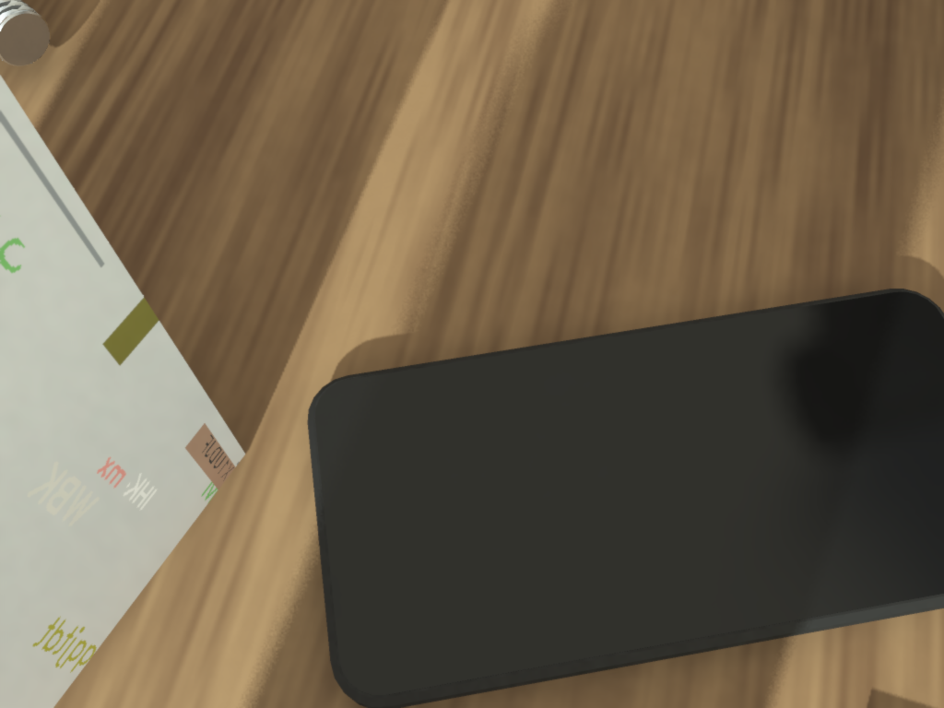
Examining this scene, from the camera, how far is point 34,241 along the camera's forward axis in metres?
0.123

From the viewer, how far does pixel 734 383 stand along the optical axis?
210mm

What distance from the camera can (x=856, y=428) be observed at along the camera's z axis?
20.5 centimetres

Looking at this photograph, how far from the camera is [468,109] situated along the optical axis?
26.0cm

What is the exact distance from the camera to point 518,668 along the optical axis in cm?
18.3

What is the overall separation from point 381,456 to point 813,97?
16.1 cm

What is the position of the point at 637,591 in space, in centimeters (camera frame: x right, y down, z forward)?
(3.4, 4.9, 18.9)

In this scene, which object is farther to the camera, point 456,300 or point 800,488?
point 456,300

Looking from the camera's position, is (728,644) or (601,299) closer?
(728,644)

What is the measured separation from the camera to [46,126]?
0.260 m

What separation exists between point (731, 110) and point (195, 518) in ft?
0.586

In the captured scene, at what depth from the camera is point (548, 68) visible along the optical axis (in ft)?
0.875

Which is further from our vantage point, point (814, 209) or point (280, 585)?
point (814, 209)

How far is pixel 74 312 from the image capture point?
137 mm

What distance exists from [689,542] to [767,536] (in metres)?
0.017

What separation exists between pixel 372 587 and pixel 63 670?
0.063 meters

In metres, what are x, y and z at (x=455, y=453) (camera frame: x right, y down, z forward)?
(-0.004, 0.022, 0.204)

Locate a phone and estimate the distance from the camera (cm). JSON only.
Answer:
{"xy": [630, 496], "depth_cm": 19.9}
